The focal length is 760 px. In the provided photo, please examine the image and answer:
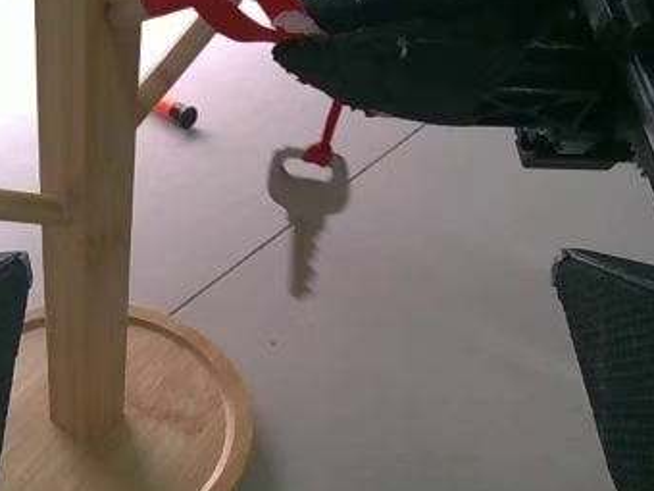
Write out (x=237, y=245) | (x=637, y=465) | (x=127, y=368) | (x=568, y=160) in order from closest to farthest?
(x=637, y=465) → (x=568, y=160) → (x=127, y=368) → (x=237, y=245)

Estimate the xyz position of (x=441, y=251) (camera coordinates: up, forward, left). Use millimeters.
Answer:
(-3, 467, -67)

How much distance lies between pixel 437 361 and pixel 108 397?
169mm

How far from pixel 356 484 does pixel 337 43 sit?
19.3cm

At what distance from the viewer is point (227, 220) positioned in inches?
17.80

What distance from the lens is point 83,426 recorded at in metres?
0.28

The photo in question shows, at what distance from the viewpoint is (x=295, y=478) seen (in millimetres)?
306

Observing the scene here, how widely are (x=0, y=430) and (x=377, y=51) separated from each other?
133 millimetres

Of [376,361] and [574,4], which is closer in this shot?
[574,4]

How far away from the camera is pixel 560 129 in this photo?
0.22 metres

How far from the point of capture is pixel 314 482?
1.006 ft

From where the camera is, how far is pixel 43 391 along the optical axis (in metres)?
0.30

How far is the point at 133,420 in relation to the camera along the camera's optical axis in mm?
296

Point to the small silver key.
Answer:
[304,208]

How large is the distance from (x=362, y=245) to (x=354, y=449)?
0.515 ft

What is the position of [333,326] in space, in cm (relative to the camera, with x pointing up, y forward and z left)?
(-4.1, 39.0, -0.2)

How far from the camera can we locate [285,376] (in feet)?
1.15

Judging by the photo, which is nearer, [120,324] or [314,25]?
[314,25]
